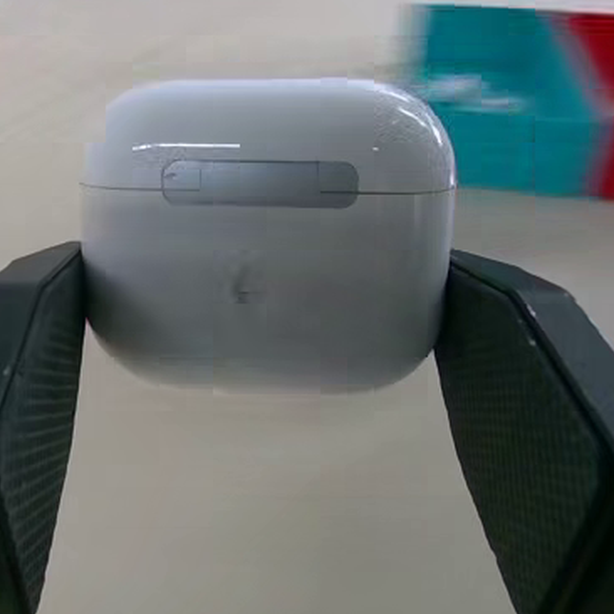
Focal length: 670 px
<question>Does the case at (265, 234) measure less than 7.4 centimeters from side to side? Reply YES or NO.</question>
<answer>YES.</answer>
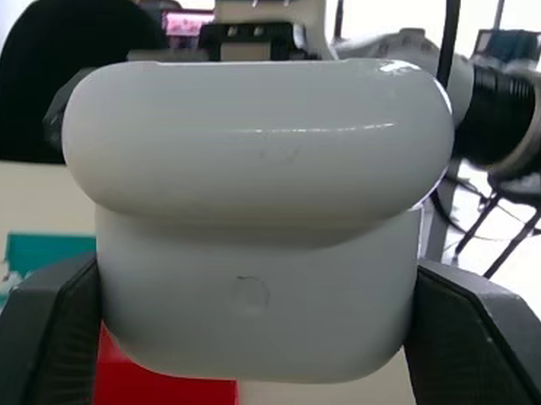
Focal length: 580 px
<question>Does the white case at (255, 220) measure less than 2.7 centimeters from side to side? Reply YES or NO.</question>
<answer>NO.</answer>
